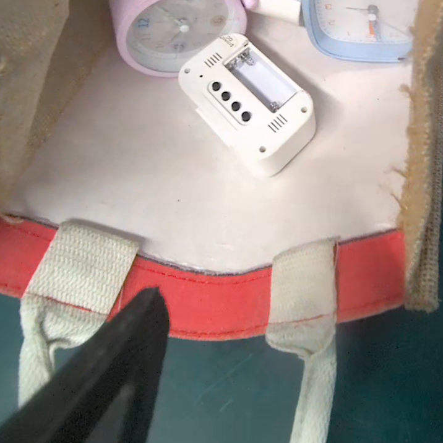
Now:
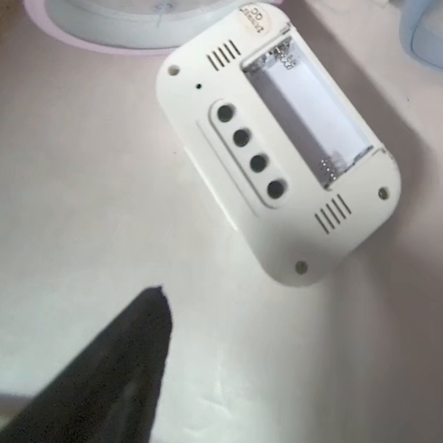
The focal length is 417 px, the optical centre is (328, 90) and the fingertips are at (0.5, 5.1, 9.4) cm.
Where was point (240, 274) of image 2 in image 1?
[233, 180]
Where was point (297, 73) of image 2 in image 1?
[255, 67]
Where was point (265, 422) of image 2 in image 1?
[253, 250]
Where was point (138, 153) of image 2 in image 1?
[171, 124]
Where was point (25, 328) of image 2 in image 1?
[119, 197]
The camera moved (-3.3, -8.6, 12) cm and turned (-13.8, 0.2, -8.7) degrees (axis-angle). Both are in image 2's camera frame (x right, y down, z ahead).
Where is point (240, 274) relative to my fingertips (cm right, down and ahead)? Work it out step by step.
Match in image 1: (233, 180)
Lens distortion: small
Without the rotation = (233, 180) rotated by (13.8, -0.2, 8.7) degrees = (228, 63)
Parallax in y = 63 − 274 = -211 px
Pixels from centre = 63 − 90 = -27 px
Depth = (focal length × move down − pixels from centre × move ahead) ÷ parallax = (417 × (-8.6) − (-27) × 12) ÷ (-211) = (-3586.2 − (-324)) ÷ (-211) = -3262.2 ÷ (-211) = 15.5 cm
Right of the camera ≈ -3.3 cm
Down from the camera ≈ 6.4 cm
From the fingertips = (right, down, depth) − fingertips = (-3.3, 6.4, 15.5) − (0.5, 5.1, 9.4) = (-3.8, 1.3, 6.1) cm
If I closed now, would that point be between the fingertips? no
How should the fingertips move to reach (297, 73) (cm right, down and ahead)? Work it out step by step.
Match in image 1: (255, 67)
Lens distortion: small
Without the rotation = (255, 67) rotated by (13.8, -0.2, 8.7) degrees = (262, -49)
Parallax in y = -49 − 73 = -122 px
Pixels from centre = -49 − 90 = -139 px
Depth = (focal length × move down − pixels from centre × move ahead) ÷ parallax = (417 × (-8.6) − (-139) × 12) ÷ (-122) = (-3586.2 − (-1668)) ÷ (-122) = -1918.2 ÷ (-122) = 15.7 cm
Right of the camera = (x − centre x) × depth ÷ focal length = (297 − 328) × 15.7 ÷ 417 = -1.2 cm
Down from the camera = (y − centre y) × depth ÷ focal length = (73 − 90) × 15.7 ÷ 417 = -0.6 cm
From the fingertips = (right, down, depth) − fingertips = (-1.2, -0.6, 15.7) − (0.5, 5.1, 9.4) = (-1.7, -5.7, 6.3) cm
If I closed now, would that point be between the fingertips? no
